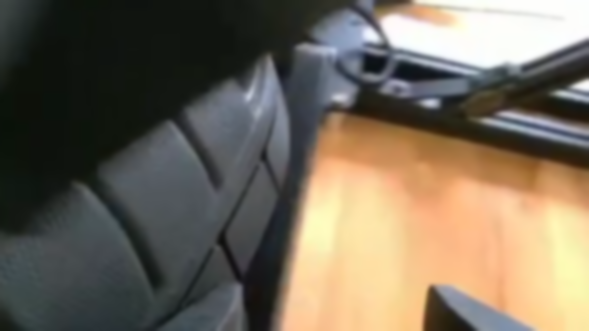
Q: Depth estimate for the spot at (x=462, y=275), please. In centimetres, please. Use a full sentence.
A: From where the picture was taken, the spot at (x=462, y=275) is about 34.3 cm away.
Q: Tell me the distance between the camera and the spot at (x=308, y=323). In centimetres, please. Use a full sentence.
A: In camera coordinates, the spot at (x=308, y=323) has a depth of 30.6 cm.
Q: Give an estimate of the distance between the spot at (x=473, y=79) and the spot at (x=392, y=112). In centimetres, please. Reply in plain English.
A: Straight-line distance, the spot at (x=473, y=79) to the spot at (x=392, y=112): 6.0 cm.
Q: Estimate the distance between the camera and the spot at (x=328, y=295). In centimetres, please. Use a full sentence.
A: The picture puts the spot at (x=328, y=295) at a depth of 32.0 cm.
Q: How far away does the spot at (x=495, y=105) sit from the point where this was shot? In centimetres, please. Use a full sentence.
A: From the viewpoint of this photo, the spot at (x=495, y=105) is 39.1 cm away.
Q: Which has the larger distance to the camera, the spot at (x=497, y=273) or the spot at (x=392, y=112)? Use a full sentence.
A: Seen from the camera, of the spot at (x=497, y=273) and the spot at (x=392, y=112) the further one is the spot at (x=392, y=112).
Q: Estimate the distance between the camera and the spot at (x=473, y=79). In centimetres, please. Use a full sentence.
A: Looking through the camera, the spot at (x=473, y=79) is about 39.9 cm away.
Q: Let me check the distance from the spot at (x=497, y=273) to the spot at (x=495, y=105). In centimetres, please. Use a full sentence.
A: A straight line from the spot at (x=497, y=273) to the spot at (x=495, y=105) would be 11.7 cm long.
